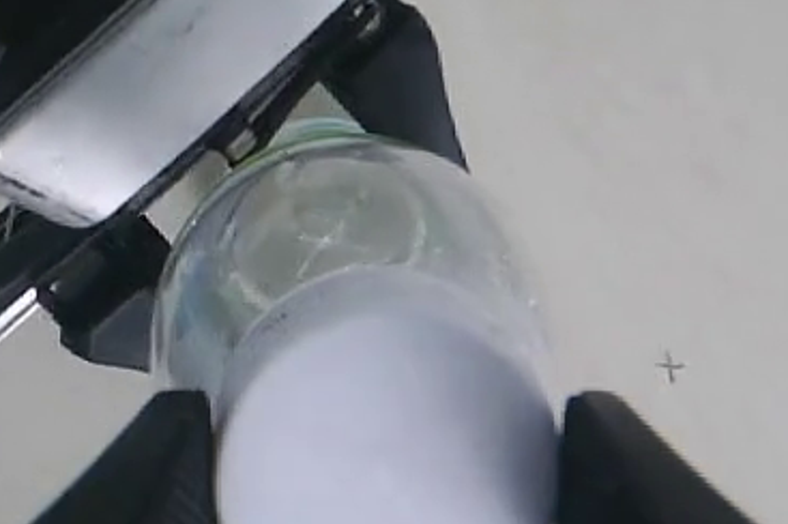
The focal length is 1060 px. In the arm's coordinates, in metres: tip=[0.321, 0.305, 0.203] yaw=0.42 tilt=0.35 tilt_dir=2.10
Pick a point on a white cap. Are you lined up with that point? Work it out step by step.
White cap: pixel (383, 475)
Spot straight below the gripper: (396, 278)
Gap right in the image: about -0.001 m
Gap up in the image: about 0.007 m, ignoring height (the point only appears below the landing spot because of the viewpoint)
Image right, in the arm's axes = (cos(yaw), sin(yaw)) = (cos(0.42), sin(0.42)) = (0.913, 0.408)
Image up, in the arm's axes = (-sin(yaw), cos(yaw)) = (-0.408, 0.913)
Move = gap right * image right + gap up * image up = -0.001 * (0.913, 0.408) + 0.007 * (-0.408, 0.913) = (-0.004, 0.006) m
Target = tip + move = (0.321, 0.305) + (-0.004, 0.006) = (0.317, 0.311) m
Length of the move = sqrt((-0.004)^2 + 0.006^2) = 0.007 m
Lined up (within 0.02 m)? 0.007 < 0.02, so yes
